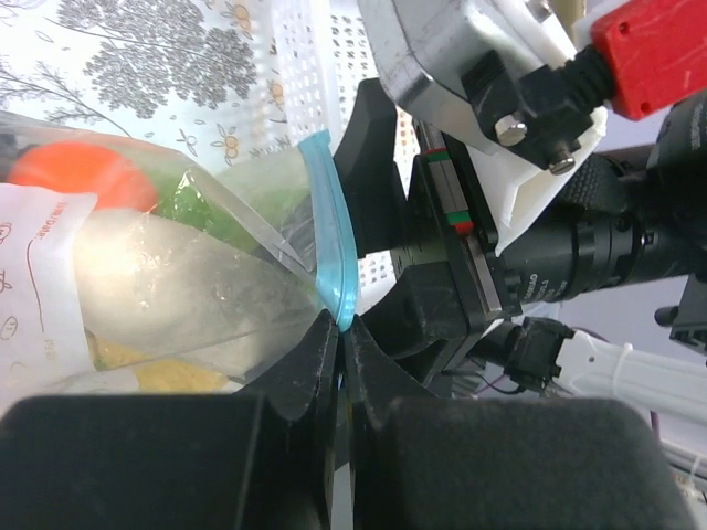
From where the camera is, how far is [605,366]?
0.458 metres

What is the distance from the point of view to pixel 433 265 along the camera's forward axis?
0.430 feet

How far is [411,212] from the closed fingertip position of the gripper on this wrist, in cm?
5.2

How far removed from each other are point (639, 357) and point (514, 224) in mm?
405

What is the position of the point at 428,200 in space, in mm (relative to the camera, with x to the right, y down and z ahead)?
(28, -23, 143)

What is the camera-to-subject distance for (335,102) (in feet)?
0.865

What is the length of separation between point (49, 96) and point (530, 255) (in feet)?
0.921

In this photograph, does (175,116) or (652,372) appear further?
(652,372)

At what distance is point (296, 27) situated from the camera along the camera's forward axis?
0.928ft

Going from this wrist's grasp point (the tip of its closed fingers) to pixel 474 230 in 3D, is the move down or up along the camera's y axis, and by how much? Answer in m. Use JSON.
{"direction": "up", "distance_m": 0.030}

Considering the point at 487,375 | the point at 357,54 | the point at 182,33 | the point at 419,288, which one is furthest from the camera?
the point at 487,375

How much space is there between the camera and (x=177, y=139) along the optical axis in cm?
30.8

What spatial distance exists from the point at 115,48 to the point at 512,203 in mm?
271

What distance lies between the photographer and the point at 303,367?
0.094 meters

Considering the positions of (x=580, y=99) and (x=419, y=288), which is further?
(x=419, y=288)

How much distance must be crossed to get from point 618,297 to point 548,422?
84.4cm

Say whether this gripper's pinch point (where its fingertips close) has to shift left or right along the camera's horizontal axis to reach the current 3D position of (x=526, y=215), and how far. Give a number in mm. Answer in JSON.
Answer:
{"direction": "right", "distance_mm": 57}

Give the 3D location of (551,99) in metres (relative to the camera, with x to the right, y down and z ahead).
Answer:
(0.044, -0.036, 0.090)

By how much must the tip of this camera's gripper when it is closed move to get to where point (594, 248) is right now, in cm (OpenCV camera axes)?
(9.1, -2.5, 0.4)

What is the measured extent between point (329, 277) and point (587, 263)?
0.094m

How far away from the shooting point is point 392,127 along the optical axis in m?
0.150

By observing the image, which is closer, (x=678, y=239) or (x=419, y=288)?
(x=419, y=288)

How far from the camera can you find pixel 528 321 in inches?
21.67

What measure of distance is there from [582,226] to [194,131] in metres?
0.267

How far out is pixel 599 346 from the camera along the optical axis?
47.4 centimetres

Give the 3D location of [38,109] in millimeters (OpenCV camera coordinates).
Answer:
(-181, -94, 253)

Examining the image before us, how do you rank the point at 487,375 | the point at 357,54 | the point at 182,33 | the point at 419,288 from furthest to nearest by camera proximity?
the point at 487,375 > the point at 357,54 > the point at 182,33 > the point at 419,288
